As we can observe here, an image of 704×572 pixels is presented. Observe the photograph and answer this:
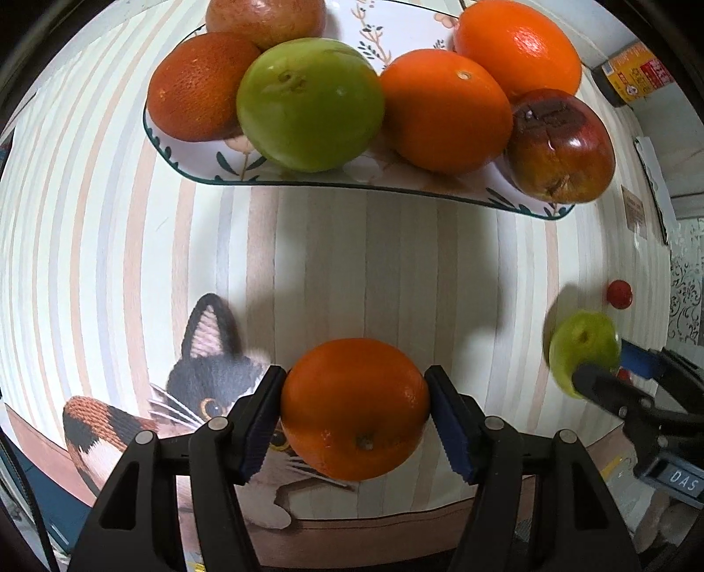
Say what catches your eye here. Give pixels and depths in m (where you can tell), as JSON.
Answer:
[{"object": "red fruit", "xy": [620, 293]}, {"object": "green apple", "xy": [309, 103], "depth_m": 0.062}, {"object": "plate", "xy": [396, 187], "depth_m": 0.101}]

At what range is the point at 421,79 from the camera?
0.240ft

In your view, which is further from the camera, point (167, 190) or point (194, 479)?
point (167, 190)

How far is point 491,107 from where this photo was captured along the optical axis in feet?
0.25

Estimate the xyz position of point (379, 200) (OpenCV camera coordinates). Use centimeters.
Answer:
(1.3, -4.9, 12.8)

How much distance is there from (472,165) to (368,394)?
0.10 m

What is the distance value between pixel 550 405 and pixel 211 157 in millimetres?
265

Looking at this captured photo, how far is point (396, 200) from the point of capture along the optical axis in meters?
0.13

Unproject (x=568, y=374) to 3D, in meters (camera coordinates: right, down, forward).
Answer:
(0.122, 0.043, 0.113)

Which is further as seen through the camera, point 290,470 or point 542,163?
point 290,470

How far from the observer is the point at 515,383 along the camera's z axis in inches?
5.75

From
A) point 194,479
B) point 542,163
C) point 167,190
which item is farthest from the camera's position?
point 167,190

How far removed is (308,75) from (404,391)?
106 mm

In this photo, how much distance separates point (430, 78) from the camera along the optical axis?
72 mm

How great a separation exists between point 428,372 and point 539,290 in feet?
0.33

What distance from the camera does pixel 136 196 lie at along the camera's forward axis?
0.11m

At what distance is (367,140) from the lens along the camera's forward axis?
0.08m

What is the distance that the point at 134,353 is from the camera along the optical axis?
0.12 metres
